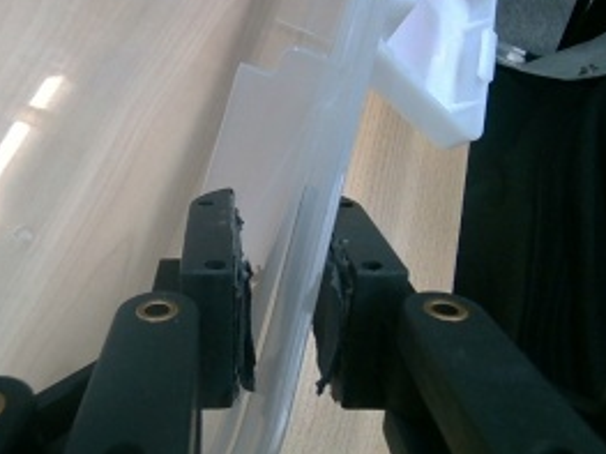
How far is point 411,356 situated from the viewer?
75mm

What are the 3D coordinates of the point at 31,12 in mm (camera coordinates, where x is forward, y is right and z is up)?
(199, -114, 91)

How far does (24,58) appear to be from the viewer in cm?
18.9

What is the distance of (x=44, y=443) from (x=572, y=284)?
0.228 meters

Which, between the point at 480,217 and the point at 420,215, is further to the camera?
the point at 480,217

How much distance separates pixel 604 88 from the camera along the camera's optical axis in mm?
293

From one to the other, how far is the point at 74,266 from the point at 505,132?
0.840 ft

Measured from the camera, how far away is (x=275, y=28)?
238mm

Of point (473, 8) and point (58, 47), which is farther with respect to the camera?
point (58, 47)

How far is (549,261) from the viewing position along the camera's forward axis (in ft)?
0.798

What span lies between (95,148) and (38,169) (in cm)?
2.2

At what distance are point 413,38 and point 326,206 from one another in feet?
0.266

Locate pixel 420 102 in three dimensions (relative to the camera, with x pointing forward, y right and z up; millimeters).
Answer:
(141, 31, 33)

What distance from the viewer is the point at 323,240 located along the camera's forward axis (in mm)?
93

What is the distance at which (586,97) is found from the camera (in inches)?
11.65

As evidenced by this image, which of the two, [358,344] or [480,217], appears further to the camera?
[480,217]

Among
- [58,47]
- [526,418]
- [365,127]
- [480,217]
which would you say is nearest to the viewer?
[526,418]

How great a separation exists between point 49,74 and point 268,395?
6.48 inches

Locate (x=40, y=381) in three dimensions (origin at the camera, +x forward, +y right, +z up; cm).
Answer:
(14.4, -8.1, -4.8)

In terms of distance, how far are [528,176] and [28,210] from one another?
240 millimetres

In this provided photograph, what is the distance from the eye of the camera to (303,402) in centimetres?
16.9

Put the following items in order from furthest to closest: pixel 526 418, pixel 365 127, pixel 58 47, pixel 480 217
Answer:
pixel 480 217 → pixel 365 127 → pixel 58 47 → pixel 526 418

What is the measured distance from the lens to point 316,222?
93 mm
